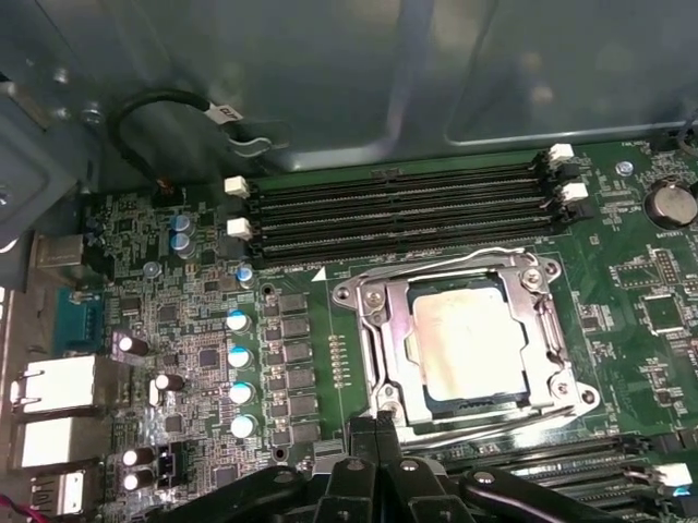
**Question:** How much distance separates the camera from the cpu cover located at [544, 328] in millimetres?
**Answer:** The cpu cover located at [544, 328] sits about 179 millimeters away.

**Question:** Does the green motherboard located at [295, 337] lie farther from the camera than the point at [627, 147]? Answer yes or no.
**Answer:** No.

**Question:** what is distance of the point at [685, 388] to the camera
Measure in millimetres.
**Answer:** The depth is 178 millimeters.

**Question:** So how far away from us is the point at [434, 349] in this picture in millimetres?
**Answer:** Around 173 millimeters.

